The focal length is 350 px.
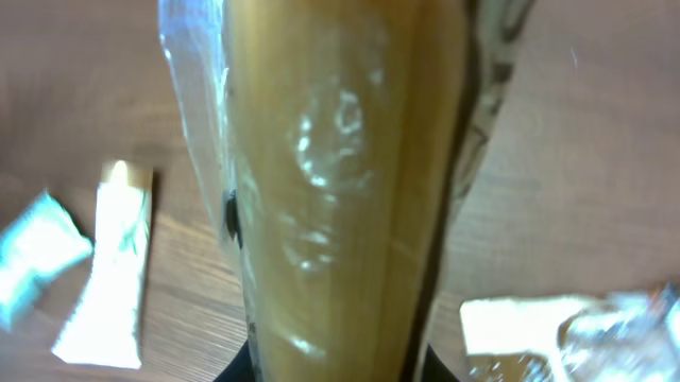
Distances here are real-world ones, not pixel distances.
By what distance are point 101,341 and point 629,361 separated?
48.9cm

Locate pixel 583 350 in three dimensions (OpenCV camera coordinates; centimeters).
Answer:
(21.4, 14.0, 29.6)

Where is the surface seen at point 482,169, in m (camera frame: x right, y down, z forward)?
(0.144, -0.020, 0.338)

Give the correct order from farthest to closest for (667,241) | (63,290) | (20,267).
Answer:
(63,290)
(20,267)
(667,241)

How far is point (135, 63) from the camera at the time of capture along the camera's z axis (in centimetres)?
40.7

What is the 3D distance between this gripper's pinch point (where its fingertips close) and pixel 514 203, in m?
0.29

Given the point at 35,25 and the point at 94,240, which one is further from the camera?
the point at 35,25

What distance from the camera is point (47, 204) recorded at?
383mm

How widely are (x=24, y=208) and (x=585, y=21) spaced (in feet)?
2.14

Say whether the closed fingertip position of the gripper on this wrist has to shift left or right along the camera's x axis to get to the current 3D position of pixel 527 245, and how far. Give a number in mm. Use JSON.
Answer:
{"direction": "right", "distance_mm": 181}

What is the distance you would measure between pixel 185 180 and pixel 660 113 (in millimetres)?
480

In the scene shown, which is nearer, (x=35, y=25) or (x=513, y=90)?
(x=513, y=90)

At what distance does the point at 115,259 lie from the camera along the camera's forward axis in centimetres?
34.7

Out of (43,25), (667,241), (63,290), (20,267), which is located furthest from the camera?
(43,25)

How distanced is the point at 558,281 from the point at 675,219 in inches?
4.59

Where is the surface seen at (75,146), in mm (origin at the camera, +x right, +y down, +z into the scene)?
(-310, -51, 406)

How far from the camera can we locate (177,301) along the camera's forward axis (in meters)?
0.37

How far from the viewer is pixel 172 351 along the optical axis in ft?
1.19

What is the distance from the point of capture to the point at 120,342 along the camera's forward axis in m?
0.35

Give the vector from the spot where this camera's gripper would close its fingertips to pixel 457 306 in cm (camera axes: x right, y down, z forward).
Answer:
(11.5, 7.6, 23.2)

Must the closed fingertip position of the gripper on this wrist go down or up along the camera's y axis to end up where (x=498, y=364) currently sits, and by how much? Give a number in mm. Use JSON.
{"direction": "down", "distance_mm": 125}

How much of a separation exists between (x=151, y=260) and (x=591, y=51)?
19.85 inches

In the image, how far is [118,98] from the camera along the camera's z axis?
1.329 ft

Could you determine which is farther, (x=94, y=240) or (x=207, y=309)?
(x=94, y=240)

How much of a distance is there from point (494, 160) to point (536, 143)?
1.67 inches

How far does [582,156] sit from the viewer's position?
12.83 inches

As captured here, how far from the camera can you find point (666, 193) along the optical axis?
1.025 ft
